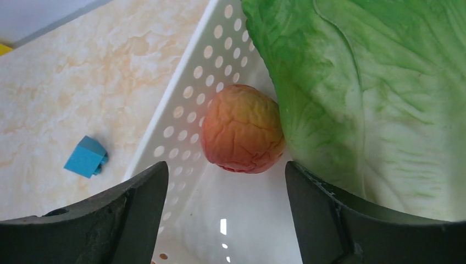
Prompt: The lettuce — left of the gripper or not? Answer in JSON.
Response: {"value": false}

Prompt: am I lined up on the orange-red round fruit to within 5 centimetres
Answer in JSON.
Response: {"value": true}

Prompt: What's the approach-axis offset to the orange-red round fruit from the fingertips? I need it in cm. Answer in JSON.
Response: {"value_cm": 0.9}

Prompt: Estimate the distance between the fingertips and the basket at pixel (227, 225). I need it in cm. Answer in JSON.
Response: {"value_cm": 8.5}

